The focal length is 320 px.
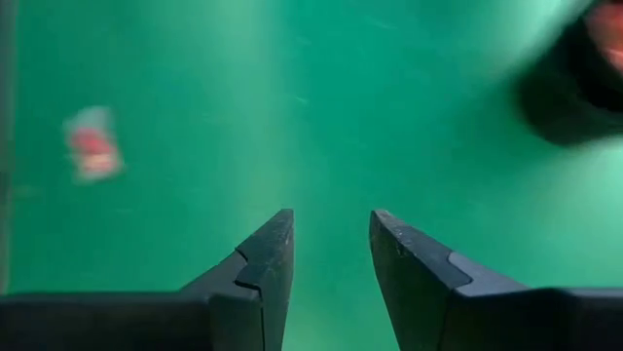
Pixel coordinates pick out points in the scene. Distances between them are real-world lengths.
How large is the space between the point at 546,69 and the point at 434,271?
276 mm

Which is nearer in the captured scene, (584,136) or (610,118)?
(610,118)

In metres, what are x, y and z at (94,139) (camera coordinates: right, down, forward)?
(-0.214, -0.034, 0.313)

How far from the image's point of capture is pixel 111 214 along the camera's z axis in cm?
29.7

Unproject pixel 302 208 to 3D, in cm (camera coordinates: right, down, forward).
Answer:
(-0.7, 3.2, 29.9)

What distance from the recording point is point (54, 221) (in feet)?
0.970

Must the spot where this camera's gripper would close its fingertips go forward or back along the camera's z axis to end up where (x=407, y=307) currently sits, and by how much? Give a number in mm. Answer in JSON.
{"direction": "back", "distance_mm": 32}

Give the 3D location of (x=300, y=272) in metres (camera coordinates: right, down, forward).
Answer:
(-0.008, 0.089, 0.286)

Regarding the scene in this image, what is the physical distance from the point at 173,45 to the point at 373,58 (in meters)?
0.213

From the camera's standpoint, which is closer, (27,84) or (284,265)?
(284,265)

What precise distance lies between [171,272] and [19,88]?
0.253 metres

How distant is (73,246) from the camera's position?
11.46 inches

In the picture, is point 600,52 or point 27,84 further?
point 27,84

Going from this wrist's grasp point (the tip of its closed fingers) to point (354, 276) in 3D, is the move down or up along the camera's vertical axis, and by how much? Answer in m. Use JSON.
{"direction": "down", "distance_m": 0.074}

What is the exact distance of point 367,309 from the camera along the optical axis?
0.917ft

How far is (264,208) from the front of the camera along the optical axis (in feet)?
0.981

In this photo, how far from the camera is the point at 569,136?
11.71 inches

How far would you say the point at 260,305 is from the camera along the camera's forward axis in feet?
0.197

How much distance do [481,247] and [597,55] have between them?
0.171m

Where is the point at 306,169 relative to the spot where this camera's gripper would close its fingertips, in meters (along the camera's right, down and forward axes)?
(-0.014, -0.023, 0.198)

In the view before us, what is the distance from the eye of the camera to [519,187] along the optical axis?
0.996 feet

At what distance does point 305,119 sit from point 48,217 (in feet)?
0.860

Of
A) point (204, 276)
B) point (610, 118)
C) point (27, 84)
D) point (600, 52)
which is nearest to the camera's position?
point (204, 276)

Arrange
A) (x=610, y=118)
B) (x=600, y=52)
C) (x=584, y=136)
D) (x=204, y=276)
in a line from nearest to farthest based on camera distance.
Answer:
1. (x=204, y=276)
2. (x=600, y=52)
3. (x=610, y=118)
4. (x=584, y=136)

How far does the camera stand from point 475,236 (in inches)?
11.56

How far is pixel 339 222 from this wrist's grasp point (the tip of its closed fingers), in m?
0.190

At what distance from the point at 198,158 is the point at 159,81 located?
0.095m
